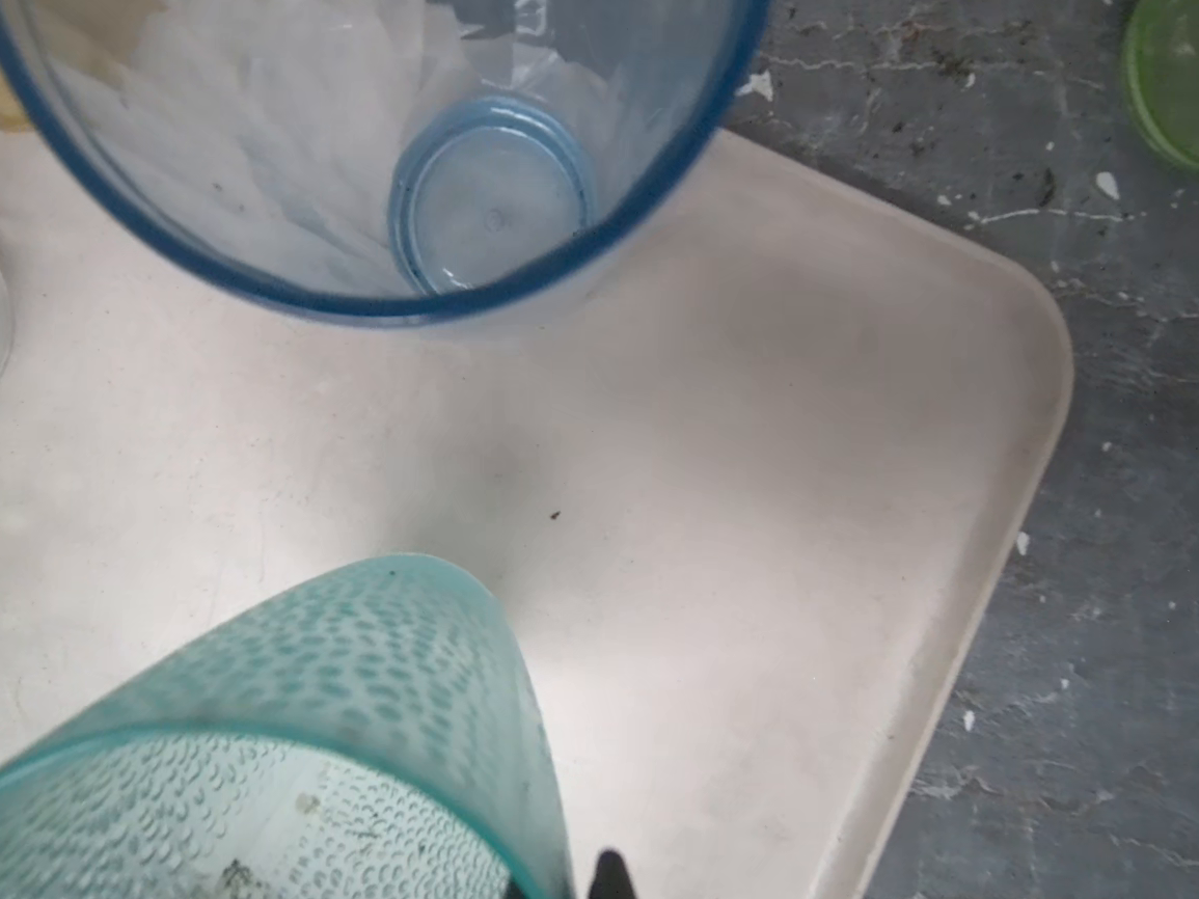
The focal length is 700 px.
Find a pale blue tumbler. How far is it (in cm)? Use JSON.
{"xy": [442, 172], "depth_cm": 20.4}
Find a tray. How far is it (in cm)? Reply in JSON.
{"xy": [726, 474], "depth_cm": 21.7}
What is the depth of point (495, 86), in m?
0.201
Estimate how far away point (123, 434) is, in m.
0.211
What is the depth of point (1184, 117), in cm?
19.6
